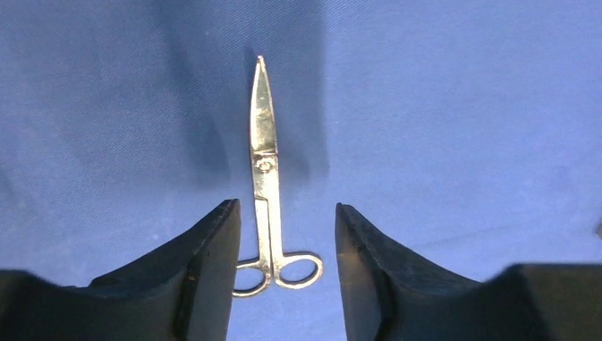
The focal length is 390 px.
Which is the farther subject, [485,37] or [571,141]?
[571,141]

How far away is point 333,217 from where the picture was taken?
0.604 feet

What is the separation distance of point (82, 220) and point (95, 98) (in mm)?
57

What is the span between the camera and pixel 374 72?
5.48 inches

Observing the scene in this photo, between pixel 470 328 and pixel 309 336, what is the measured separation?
22.2 centimetres

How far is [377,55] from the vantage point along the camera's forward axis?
13.5 cm

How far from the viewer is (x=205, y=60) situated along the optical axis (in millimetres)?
123

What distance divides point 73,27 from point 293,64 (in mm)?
67

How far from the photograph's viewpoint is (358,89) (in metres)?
0.14

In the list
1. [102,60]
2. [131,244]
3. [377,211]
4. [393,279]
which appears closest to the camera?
[393,279]

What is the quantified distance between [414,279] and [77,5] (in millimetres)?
112

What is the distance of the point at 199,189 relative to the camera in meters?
0.16

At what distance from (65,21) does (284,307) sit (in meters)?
0.18

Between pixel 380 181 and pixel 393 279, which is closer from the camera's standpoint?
pixel 393 279

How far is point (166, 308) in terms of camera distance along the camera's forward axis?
2.61 inches

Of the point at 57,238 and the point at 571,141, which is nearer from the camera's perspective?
the point at 57,238

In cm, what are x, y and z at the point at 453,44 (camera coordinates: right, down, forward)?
(5.5, -4.5, 13.9)

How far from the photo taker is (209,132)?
140 millimetres

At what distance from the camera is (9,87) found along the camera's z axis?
114 millimetres

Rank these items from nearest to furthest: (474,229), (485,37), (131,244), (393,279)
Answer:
(393,279) < (485,37) < (131,244) < (474,229)

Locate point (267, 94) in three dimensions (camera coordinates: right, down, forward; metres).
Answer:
(-0.012, -0.027, 0.134)

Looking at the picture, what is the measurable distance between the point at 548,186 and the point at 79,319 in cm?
22.4

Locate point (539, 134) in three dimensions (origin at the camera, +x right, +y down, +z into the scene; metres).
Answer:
(0.110, -0.017, 0.178)
